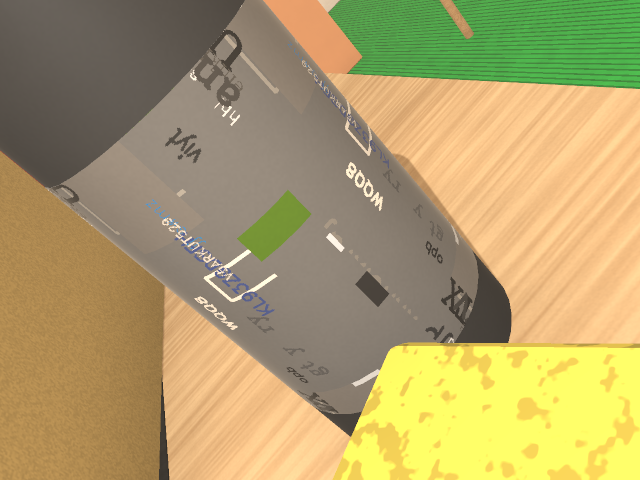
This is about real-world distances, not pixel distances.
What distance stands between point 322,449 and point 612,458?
0.098 meters

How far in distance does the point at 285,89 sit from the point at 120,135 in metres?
0.029

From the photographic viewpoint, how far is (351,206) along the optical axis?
0.123 meters

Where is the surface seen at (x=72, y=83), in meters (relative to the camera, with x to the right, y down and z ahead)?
(-0.037, -0.023, 0.100)

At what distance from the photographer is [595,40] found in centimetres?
156.1

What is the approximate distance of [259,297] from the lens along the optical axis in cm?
12.4

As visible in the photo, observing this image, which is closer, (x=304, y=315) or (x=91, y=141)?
(x=91, y=141)

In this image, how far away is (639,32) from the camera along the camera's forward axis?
146.7cm

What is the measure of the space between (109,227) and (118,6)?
0.039 m

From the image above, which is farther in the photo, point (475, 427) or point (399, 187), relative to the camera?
point (399, 187)

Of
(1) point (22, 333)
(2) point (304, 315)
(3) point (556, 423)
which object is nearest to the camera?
(3) point (556, 423)

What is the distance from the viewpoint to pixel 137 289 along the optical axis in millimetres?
284

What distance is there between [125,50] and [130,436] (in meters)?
0.144

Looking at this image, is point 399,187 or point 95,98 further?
point 399,187

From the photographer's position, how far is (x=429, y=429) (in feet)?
0.330

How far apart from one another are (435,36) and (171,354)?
6.957 feet

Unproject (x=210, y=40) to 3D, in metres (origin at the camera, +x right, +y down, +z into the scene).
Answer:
(-0.017, -0.032, 0.106)

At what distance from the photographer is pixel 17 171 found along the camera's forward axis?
0.268 m

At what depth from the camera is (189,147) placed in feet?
0.352

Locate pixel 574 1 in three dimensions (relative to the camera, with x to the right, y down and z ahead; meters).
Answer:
(0.665, -0.623, 1.748)

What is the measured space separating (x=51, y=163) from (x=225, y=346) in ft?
0.442

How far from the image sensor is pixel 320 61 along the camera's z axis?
2.469 m

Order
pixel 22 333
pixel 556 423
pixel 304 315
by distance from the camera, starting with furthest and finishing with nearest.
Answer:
1. pixel 22 333
2. pixel 304 315
3. pixel 556 423
